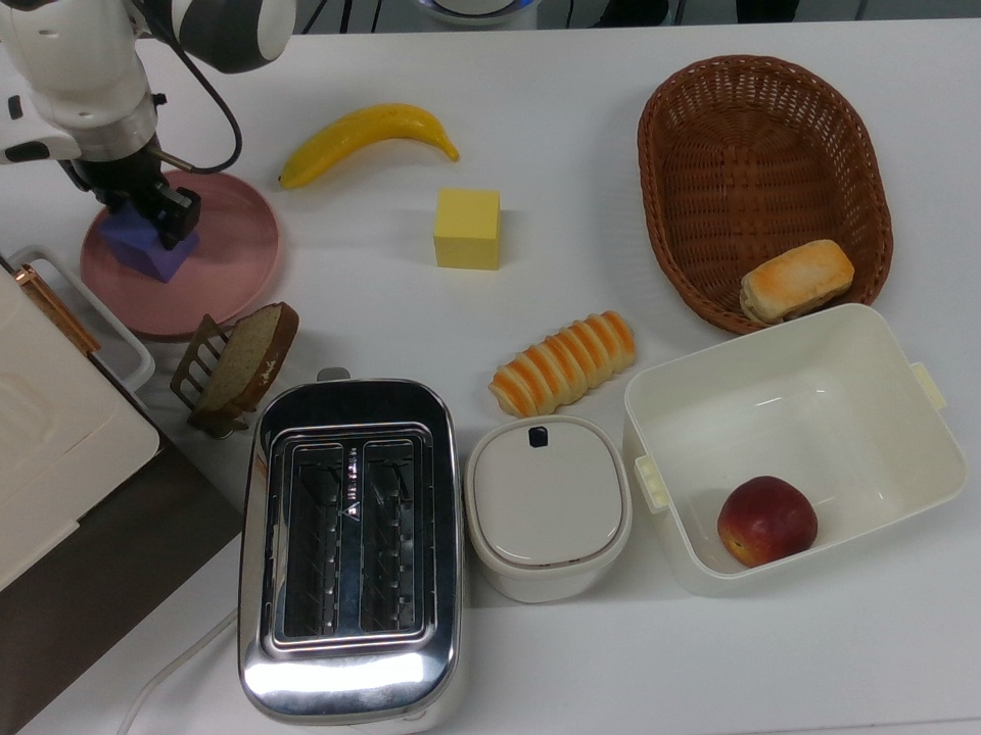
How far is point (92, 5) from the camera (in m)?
0.614
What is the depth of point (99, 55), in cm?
64.3
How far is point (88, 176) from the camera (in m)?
0.776
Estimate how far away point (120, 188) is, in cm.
79.0
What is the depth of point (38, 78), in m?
0.648
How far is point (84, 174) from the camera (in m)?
0.776
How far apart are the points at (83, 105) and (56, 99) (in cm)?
1.8
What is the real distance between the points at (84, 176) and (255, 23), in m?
0.229
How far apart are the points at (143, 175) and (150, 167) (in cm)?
0.9
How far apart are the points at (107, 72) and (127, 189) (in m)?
0.152
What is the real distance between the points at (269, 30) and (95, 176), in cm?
21.5
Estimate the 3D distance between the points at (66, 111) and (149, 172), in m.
0.113
